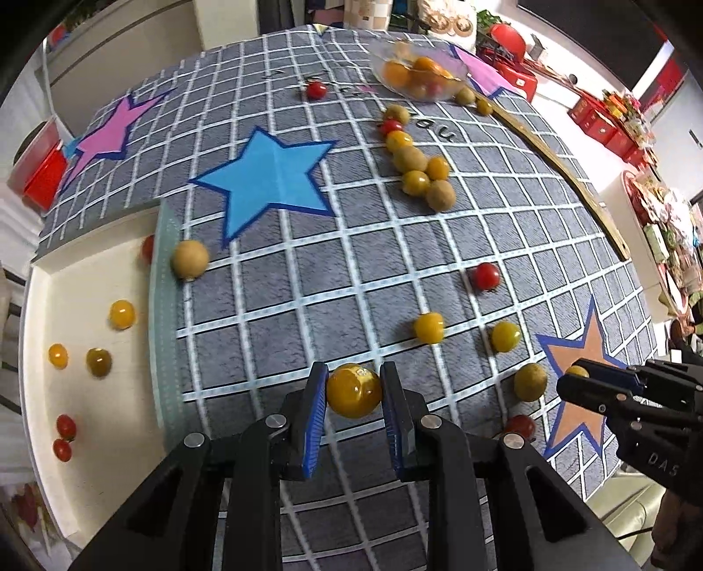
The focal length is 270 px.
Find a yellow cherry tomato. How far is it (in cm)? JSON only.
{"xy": [352, 385], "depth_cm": 10.7}
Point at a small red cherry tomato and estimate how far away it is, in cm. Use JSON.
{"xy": [316, 90], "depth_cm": 22.4}
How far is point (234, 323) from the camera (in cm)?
16.2
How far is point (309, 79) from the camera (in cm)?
24.6
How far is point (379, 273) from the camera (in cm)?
18.0
